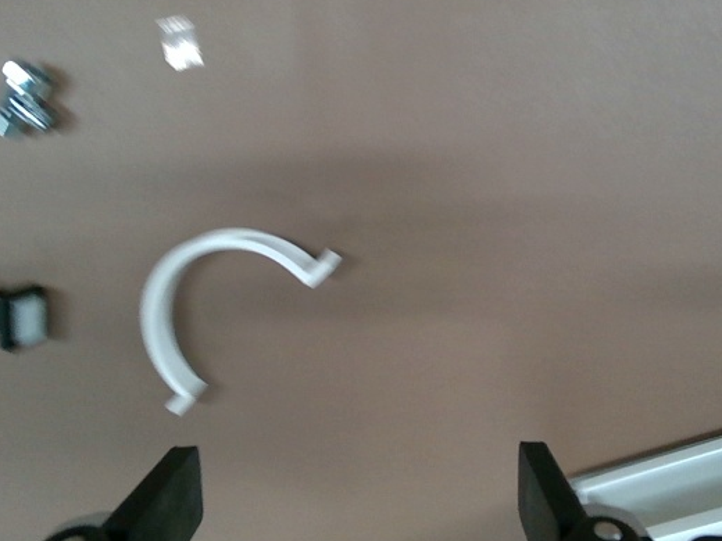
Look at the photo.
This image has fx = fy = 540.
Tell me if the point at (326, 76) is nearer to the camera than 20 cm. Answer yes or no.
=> No
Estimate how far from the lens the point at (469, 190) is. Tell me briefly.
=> 38.8 cm from the camera.
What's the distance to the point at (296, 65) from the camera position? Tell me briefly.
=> The depth is 38.2 cm.
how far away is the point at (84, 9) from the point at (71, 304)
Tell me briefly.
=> Estimated: 23.9 cm.
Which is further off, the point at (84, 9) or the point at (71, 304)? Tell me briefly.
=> The point at (71, 304), I'd say.
